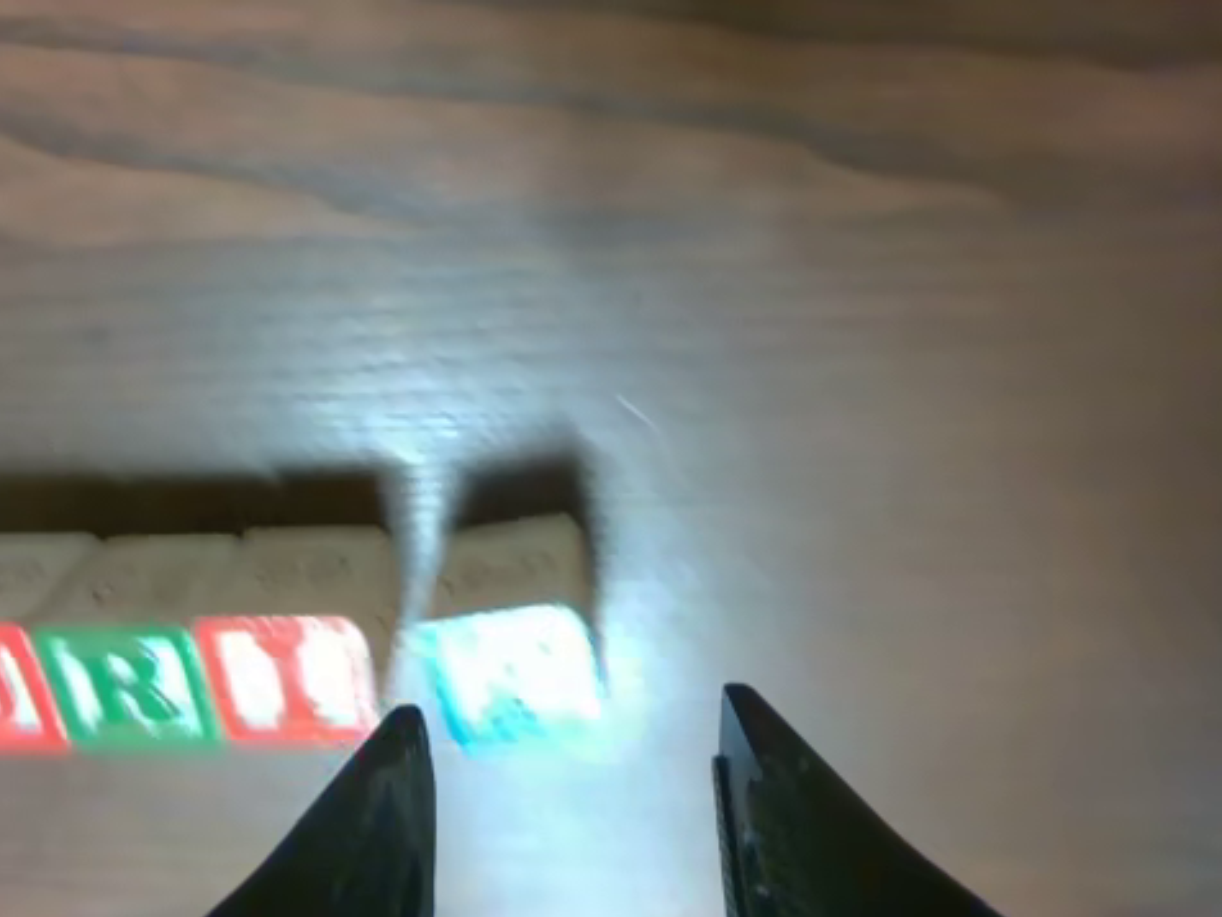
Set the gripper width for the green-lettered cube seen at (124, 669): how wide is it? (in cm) 2.9 centimetres
